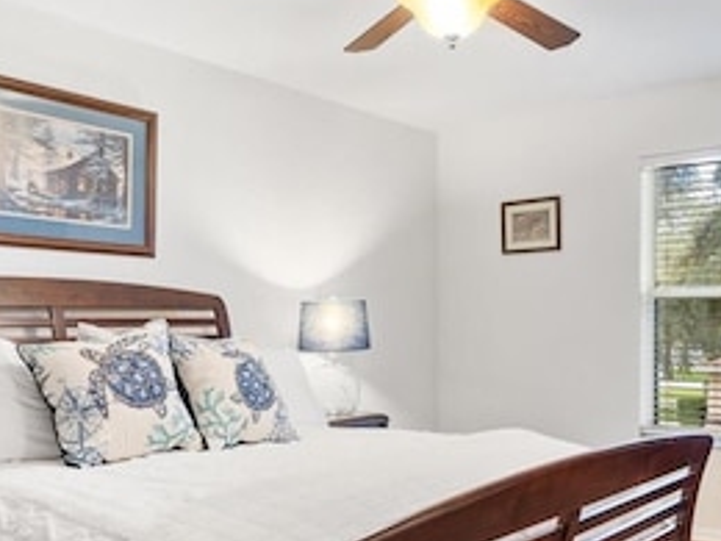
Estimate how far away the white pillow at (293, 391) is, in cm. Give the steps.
Opposite edges: (268, 346), (310, 435)
Real size ~ 38.6 cm
Size in pixels = sqrt((310 - 268)**2 + (435 - 346)**2) = 98 px
Focal length ~ 850 px
Depth = focal length * real size / size in pixels = 850 * 38.6 / 98 = 334.8 cm
